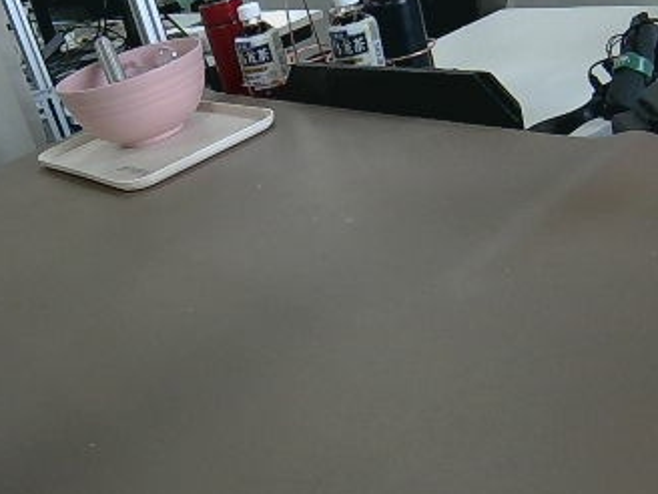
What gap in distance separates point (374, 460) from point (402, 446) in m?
0.017

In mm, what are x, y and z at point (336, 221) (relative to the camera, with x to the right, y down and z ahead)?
(6, -22, 805)

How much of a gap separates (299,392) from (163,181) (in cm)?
51.4

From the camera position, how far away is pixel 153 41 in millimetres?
1417

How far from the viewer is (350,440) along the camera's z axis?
519 mm

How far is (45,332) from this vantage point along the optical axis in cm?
75.4

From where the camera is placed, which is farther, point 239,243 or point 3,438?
point 239,243

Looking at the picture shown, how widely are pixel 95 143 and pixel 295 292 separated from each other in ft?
2.158

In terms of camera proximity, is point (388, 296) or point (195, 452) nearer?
point (195, 452)

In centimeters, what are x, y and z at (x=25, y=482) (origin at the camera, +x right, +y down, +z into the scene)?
(-18.8, 14.6, 56.3)

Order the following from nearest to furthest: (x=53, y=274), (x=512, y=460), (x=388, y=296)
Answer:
(x=512, y=460)
(x=388, y=296)
(x=53, y=274)

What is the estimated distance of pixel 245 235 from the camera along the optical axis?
83.0 centimetres

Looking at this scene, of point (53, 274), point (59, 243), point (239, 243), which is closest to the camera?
point (239, 243)

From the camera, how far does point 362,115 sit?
106.3 centimetres

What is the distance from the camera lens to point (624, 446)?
459 millimetres

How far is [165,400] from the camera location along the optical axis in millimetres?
607

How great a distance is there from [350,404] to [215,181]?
48.3 centimetres

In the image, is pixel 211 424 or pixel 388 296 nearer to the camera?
pixel 211 424

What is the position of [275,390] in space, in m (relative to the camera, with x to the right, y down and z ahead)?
(-0.034, 0.091, 0.586)

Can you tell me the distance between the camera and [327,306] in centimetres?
66.7

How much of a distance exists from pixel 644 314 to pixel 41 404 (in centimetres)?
40.7

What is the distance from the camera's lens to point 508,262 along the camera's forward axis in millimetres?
660

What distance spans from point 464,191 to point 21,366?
388 millimetres
